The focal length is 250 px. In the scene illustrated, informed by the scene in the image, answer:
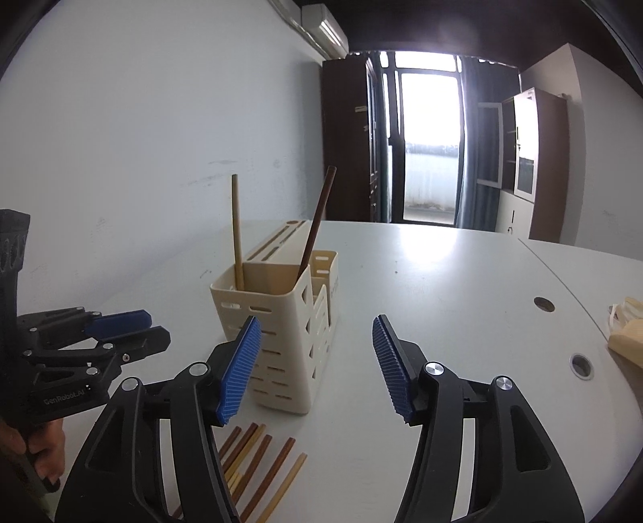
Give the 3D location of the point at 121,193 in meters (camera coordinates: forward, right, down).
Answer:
(0.504, -0.566, -0.195)

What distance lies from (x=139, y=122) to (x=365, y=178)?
5.698 feet

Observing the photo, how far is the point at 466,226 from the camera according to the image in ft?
8.056

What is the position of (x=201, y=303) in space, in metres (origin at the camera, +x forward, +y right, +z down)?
(0.450, -0.244, 0.082)

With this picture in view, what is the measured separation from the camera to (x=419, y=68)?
80.72 inches

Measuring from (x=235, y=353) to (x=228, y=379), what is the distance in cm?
1.4

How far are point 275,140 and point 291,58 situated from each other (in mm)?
692

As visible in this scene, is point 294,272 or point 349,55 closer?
point 294,272

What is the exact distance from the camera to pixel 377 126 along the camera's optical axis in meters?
2.273

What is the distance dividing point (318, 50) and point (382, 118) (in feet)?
3.604

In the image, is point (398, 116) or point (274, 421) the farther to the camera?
point (398, 116)

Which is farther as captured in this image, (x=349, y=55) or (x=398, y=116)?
(x=398, y=116)

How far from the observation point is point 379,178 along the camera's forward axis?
8.439 feet

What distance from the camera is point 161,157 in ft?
2.019

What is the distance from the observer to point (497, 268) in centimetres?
51.2

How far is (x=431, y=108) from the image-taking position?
225.0 cm

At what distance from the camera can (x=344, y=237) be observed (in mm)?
741

